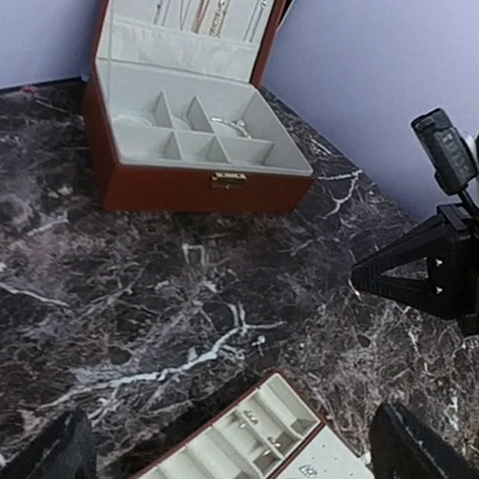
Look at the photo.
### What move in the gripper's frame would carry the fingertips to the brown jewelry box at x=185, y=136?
4.8 cm to the left / 4.2 cm down / 40.6 cm forward

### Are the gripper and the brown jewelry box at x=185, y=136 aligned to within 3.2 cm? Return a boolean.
false

